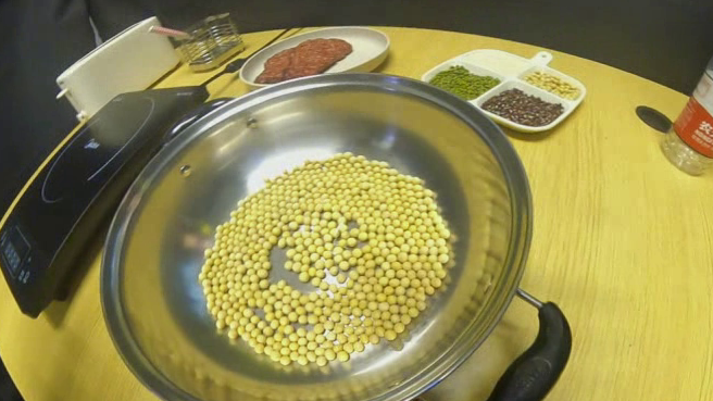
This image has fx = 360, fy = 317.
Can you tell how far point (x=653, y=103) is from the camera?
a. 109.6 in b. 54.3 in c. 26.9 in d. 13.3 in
d
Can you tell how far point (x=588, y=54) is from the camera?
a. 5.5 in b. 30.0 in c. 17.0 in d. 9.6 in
c
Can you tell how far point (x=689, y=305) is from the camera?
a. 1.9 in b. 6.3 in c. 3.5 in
b
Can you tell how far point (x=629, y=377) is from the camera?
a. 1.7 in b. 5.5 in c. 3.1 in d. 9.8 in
b
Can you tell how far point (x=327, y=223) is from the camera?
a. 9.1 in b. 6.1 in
a
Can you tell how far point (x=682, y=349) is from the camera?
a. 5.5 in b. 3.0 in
a
